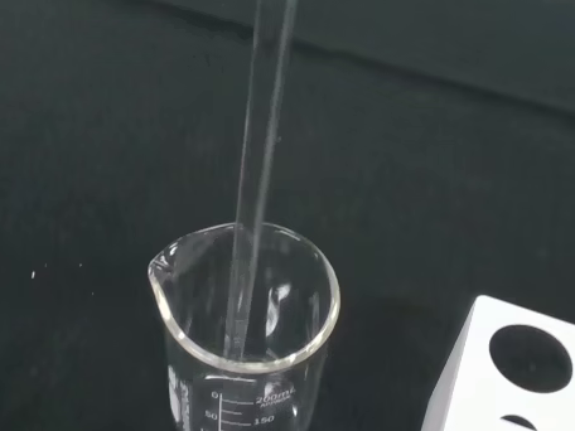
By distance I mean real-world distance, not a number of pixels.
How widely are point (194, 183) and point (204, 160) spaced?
2.0 centimetres

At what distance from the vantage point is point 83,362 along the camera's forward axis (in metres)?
0.373

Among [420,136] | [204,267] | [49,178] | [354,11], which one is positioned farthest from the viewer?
[354,11]

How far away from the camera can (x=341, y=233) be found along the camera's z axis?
0.440 meters

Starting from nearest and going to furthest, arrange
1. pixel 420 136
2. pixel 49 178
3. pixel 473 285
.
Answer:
pixel 473 285
pixel 49 178
pixel 420 136

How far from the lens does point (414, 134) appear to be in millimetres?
500

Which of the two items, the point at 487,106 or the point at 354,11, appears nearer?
the point at 487,106

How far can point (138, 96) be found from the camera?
1.660 ft

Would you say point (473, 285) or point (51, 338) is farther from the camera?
point (473, 285)

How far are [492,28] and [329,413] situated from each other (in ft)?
1.129

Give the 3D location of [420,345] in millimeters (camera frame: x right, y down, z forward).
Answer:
(67, 66, 394)

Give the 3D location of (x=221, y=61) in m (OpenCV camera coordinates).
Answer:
(-0.046, -0.108, 0.537)

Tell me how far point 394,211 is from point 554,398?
0.624 ft

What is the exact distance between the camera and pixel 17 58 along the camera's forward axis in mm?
524

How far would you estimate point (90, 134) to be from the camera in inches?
18.89

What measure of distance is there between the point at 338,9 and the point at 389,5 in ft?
0.129

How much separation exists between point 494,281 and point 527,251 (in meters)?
0.032

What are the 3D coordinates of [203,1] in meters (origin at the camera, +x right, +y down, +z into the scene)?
(-0.063, -0.162, 0.583)

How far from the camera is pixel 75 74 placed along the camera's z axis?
51.7 centimetres

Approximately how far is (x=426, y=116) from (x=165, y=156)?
174 mm

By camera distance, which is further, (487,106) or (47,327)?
(487,106)

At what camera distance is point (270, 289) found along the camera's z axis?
32.6cm

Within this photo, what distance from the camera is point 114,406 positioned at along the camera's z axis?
0.359m
